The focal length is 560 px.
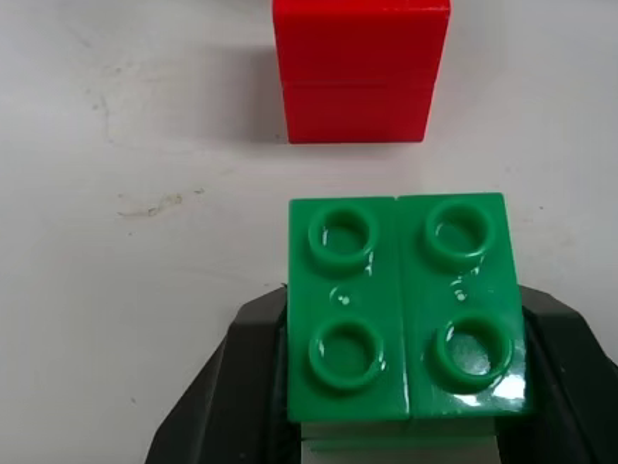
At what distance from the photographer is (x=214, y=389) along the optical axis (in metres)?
0.07

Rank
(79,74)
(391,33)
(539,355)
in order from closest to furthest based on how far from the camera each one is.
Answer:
1. (539,355)
2. (391,33)
3. (79,74)

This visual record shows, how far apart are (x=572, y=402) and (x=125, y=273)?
0.285 ft

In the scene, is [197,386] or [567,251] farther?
[567,251]

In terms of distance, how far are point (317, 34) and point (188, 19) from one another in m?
0.06

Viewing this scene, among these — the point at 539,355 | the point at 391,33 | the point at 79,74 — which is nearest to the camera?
the point at 539,355

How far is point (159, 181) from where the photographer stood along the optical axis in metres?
0.12

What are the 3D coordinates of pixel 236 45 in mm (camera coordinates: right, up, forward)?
(-17, 45, 140)

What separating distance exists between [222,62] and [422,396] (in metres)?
0.10

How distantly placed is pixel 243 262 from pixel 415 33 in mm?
54

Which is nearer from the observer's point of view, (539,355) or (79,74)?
(539,355)

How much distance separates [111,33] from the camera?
0.14 m

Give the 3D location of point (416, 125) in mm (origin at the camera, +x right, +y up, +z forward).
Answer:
(23, 23, 119)

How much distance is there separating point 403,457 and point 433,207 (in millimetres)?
42

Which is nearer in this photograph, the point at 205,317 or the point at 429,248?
the point at 429,248

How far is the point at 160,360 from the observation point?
0.343ft

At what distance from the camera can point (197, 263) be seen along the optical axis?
11.5 cm

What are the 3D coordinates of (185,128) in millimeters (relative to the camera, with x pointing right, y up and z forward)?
(-28, 23, 130)

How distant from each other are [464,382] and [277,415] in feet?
0.08

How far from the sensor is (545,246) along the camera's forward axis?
11.1cm

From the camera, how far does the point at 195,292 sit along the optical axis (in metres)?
0.11

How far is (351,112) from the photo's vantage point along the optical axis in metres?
0.12

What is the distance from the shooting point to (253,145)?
0.416ft
